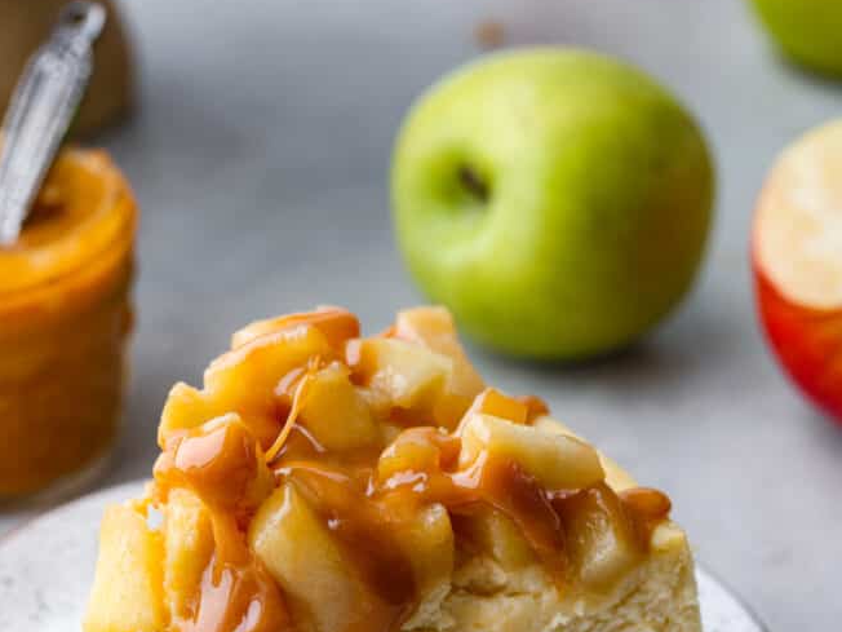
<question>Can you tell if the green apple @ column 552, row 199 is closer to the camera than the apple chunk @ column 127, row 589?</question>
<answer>no</answer>
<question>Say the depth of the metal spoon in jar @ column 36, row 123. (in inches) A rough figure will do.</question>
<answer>Its depth is about 22 inches.</answer>
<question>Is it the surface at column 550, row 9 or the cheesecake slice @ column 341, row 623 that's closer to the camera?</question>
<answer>The cheesecake slice @ column 341, row 623, I think.</answer>
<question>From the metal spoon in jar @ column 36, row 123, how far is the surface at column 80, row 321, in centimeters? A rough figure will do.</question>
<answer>About 4 centimeters apart.</answer>
